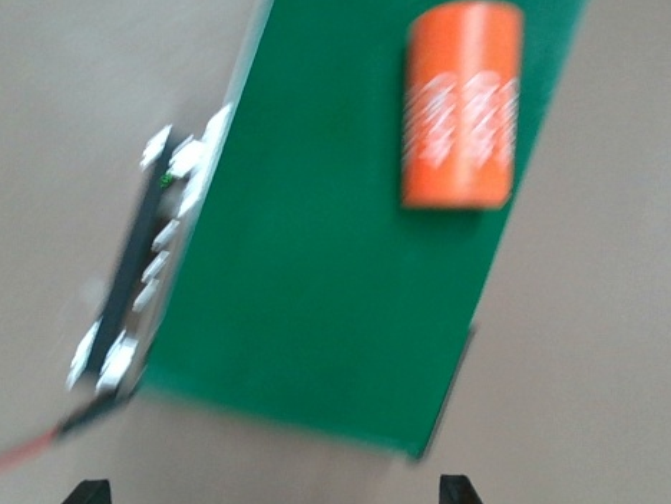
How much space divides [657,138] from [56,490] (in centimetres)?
44.9

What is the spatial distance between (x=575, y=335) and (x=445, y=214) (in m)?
0.177

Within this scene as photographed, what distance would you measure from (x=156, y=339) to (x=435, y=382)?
140 millimetres

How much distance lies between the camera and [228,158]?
0.821 feet

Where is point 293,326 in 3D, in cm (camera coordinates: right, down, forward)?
(-2.0, 3.6, 26.5)

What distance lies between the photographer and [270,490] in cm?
34.0

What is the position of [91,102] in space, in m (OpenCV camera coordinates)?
(-0.131, -0.080, 0.296)

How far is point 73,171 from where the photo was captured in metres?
0.296

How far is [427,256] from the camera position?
0.914 feet

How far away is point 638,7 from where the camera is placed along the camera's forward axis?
38.3 centimetres

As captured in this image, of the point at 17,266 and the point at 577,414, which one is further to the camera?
the point at 577,414

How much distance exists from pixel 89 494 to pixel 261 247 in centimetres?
14.3

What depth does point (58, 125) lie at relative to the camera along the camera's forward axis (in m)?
0.292

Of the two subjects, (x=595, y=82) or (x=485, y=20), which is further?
(x=595, y=82)

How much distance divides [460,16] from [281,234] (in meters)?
0.123

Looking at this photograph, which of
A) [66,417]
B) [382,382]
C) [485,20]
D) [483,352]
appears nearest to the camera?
[485,20]

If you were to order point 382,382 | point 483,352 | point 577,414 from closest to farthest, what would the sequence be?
point 382,382, point 483,352, point 577,414

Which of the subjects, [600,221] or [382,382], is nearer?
[382,382]

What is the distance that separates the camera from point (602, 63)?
37.9cm

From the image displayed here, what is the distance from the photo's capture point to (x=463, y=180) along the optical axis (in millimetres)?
250

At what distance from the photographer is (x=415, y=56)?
26.2cm

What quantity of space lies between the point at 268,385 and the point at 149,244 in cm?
8.8

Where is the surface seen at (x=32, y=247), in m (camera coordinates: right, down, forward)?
(-0.164, -0.002, 0.293)
